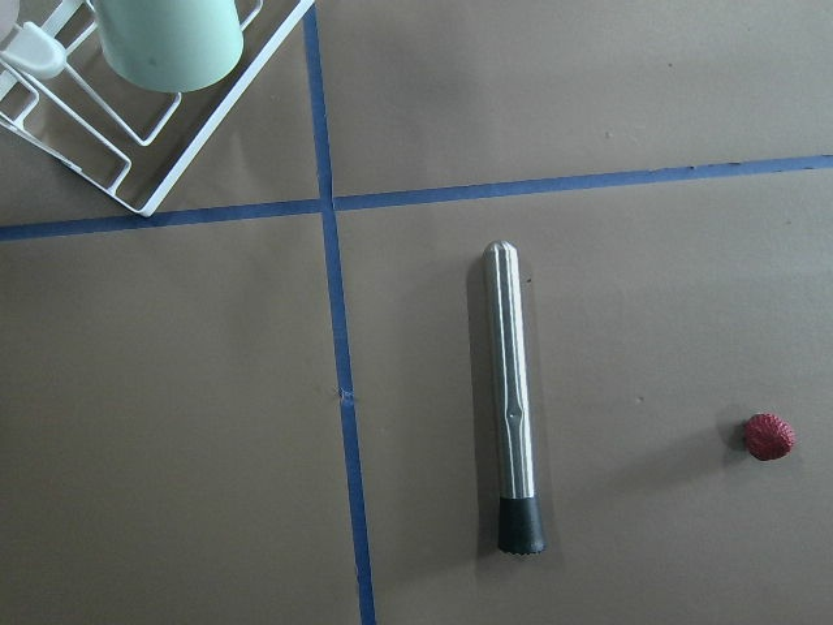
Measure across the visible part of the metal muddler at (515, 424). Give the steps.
True size ~ 20.6 cm
Opposite edges: (506, 242), (522, 553)
Size in the image = sqrt((522 - 506)**2 + (553 - 242)**2) = 311 px
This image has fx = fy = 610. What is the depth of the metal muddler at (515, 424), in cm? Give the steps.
Distance from the camera = focal length * true size / size in the image = 610 * 20.6 / 311 = 40.4 cm
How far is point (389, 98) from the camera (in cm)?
43.0
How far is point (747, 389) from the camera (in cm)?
43.5
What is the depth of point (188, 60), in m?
0.318
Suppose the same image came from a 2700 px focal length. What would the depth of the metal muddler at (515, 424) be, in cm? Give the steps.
Distance from the camera = focal length * true size / size in the image = 2700 * 20.6 / 311 = 178.8 cm
